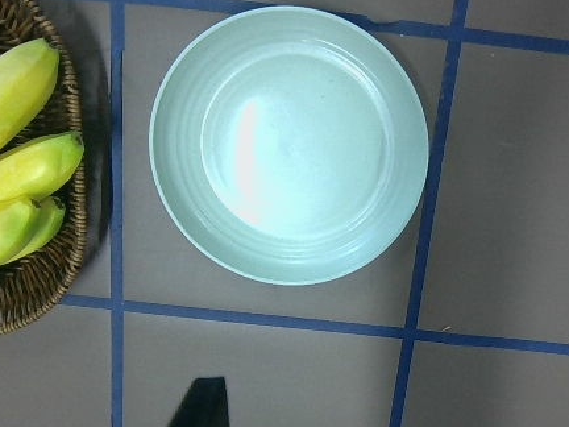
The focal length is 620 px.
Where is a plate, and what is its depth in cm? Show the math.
Pixel: (287, 128)
Endpoints: (150, 144), (427, 144)
Span in pixels = 427 - 150 = 277 px
Physical span ≈ 19.5 cm
Depth = focal length × physical span / span in pixels = 620 × 19.5 / 277 = 43.6 cm
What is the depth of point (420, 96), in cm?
44.7
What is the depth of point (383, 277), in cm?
49.1
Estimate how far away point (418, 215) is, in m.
0.475
